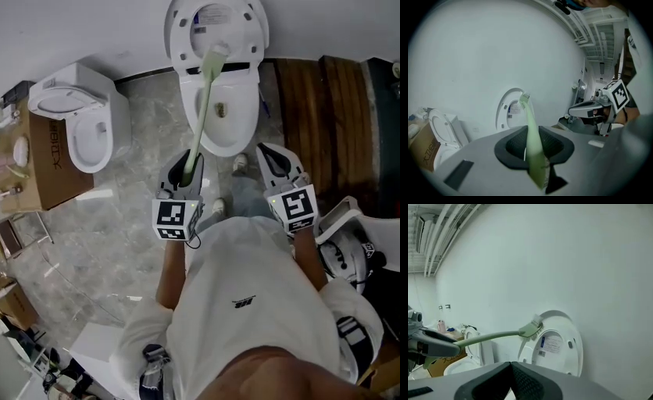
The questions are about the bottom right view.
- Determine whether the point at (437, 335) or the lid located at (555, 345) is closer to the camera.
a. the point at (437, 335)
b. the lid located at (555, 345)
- a.
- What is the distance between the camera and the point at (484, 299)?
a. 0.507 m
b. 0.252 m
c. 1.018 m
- c.
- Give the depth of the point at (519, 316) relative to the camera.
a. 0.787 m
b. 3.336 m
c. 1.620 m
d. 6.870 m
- a.
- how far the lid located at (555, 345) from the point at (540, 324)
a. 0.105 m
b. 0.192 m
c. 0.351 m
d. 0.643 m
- c.
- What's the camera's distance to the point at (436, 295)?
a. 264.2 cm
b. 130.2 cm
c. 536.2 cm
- a.
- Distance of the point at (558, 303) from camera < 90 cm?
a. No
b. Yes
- b.
